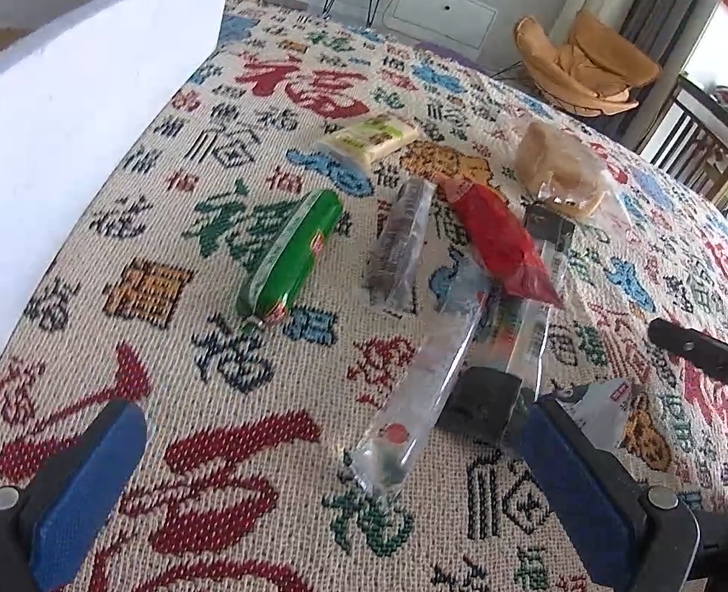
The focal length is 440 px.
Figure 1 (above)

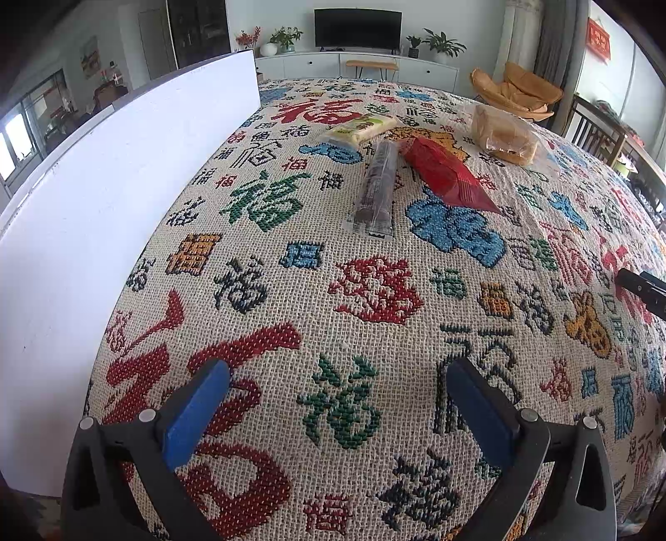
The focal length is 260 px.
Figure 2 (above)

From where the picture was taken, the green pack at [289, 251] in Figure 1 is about 195 mm away.
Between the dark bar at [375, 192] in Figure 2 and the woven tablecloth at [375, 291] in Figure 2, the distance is 67 mm.
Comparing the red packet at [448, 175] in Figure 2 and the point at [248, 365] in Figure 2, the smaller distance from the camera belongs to the point at [248, 365] in Figure 2.
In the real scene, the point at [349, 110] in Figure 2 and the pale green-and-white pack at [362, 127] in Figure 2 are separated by 107 mm, point to point.
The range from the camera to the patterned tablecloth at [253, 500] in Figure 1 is 139 mm.
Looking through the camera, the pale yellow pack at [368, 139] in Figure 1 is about 293 mm away.
